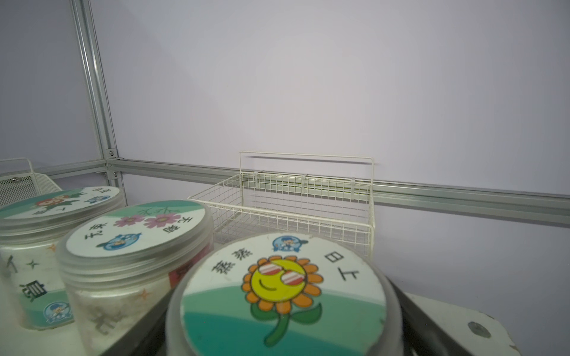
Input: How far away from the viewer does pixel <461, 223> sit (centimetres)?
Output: It's 31.7 centimetres away.
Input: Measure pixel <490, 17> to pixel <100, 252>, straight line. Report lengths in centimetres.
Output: Around 45.5 centimetres.
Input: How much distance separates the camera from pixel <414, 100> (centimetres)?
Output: 30.6 centimetres from the camera.
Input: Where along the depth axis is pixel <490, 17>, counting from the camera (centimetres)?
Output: It's 25.7 centimetres away.
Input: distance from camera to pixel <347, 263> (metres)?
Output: The depth is 0.086 metres.
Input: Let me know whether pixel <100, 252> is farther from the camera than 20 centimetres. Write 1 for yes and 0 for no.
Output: 0
